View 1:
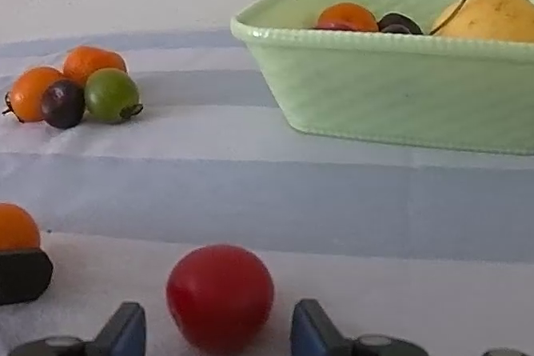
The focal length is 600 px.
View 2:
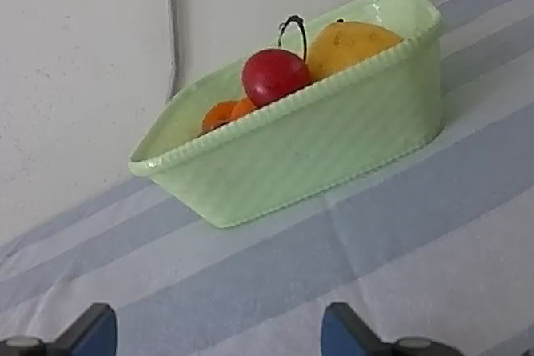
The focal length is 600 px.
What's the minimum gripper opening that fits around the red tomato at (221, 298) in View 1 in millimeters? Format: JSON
{"result_mm": 27}

